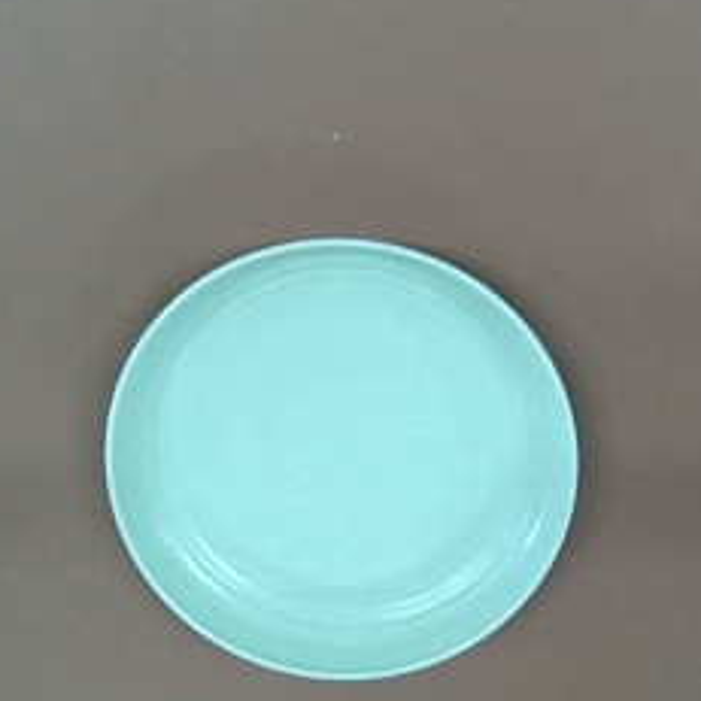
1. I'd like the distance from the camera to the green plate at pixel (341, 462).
20.3 inches.
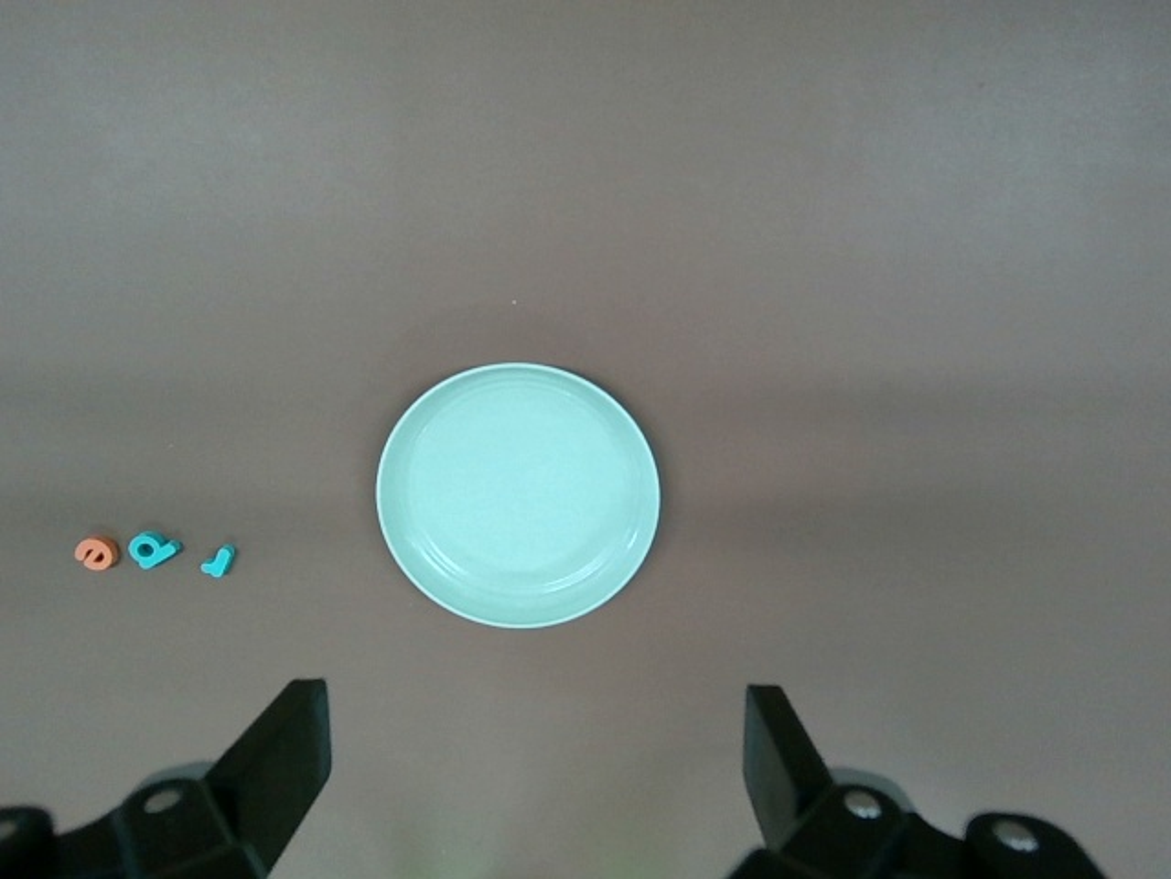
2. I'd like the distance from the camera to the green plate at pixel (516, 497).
20.4 inches.
